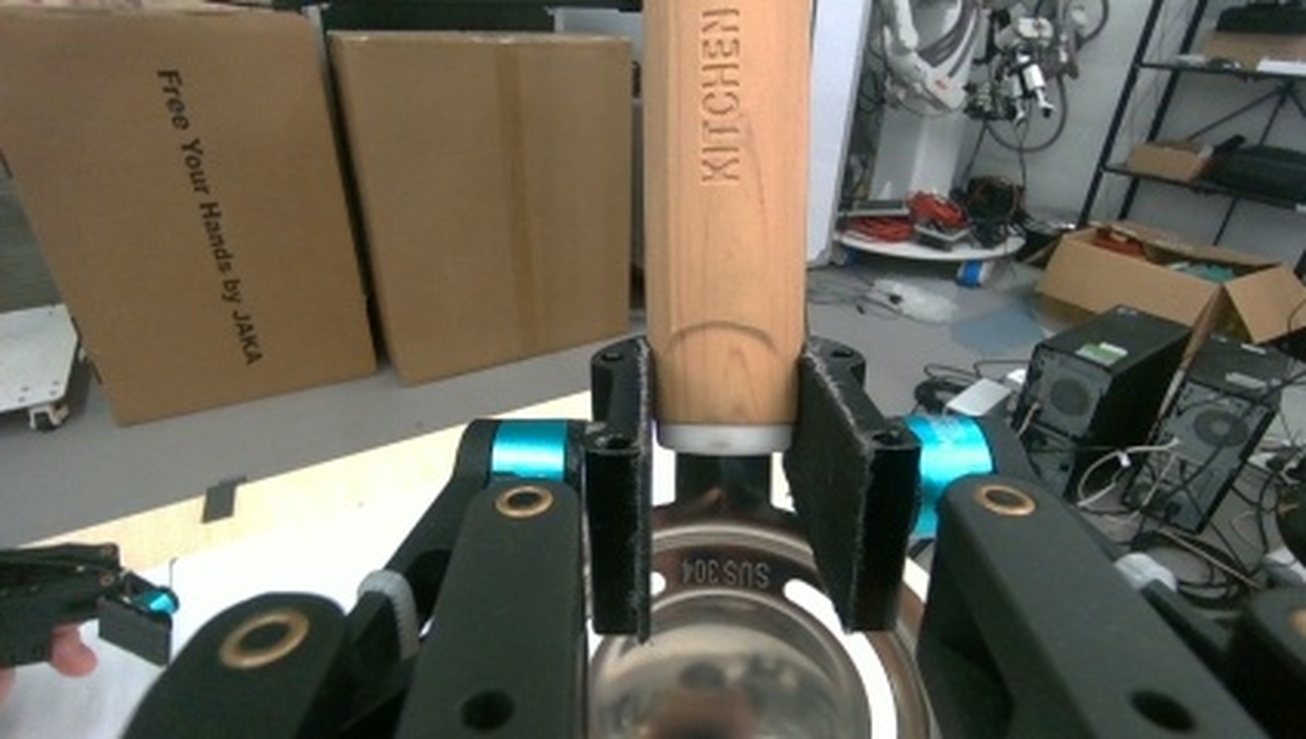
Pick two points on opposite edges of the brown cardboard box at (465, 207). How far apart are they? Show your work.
Real size ~ 74.1 cm
Opposite edges: (365, 207), (629, 207)
Size in the image = 629 - 365 = 264 px
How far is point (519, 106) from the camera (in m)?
1.729
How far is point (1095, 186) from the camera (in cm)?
255.6
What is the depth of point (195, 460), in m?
1.570
